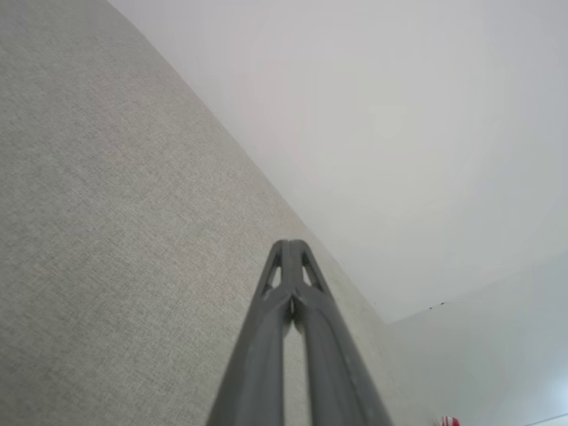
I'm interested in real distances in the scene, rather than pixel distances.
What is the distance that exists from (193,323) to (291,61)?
49.1cm

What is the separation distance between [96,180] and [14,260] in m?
0.08

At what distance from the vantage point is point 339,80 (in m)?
0.54

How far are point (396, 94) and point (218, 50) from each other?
34.7 centimetres

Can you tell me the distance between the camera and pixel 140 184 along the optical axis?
0.801 feet

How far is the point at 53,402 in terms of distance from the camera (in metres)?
0.14

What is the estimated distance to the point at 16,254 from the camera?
6.08 inches

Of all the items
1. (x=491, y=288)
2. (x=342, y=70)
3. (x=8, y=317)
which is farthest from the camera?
(x=491, y=288)

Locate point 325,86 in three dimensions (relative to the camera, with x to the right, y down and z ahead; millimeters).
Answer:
(81, -246, 553)

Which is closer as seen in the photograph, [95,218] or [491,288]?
[95,218]

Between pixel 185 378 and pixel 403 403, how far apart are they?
0.40 m

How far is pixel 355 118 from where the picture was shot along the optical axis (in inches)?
22.82

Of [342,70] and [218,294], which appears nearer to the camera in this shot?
[218,294]

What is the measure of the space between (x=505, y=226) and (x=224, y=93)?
0.71 meters

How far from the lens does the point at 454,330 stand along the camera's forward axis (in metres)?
0.91

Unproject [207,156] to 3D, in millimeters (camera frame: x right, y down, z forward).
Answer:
(-92, -69, 355)

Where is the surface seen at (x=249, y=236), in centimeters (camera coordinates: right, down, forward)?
(-3.8, 2.5, 33.0)

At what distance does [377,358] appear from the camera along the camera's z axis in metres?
0.44

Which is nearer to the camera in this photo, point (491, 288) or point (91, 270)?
point (91, 270)

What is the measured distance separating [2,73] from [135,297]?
0.18 metres

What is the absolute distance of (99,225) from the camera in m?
0.20

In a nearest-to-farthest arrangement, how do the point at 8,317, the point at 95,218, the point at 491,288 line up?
the point at 8,317, the point at 95,218, the point at 491,288

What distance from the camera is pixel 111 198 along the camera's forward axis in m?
0.22
